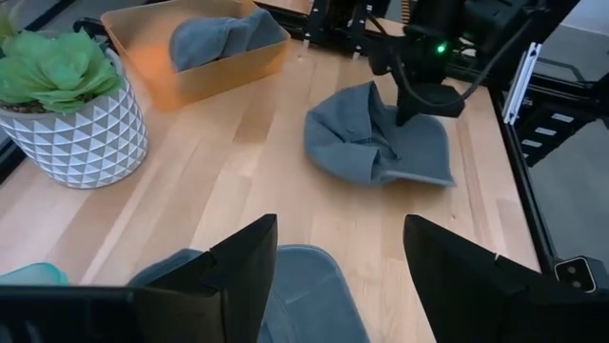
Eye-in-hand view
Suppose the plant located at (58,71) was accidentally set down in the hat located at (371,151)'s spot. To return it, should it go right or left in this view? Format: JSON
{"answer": "left"}
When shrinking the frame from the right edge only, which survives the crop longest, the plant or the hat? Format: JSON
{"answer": "the plant"}
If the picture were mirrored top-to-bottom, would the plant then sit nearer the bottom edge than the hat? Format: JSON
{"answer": "yes"}
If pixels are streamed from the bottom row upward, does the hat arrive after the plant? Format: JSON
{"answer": "no"}
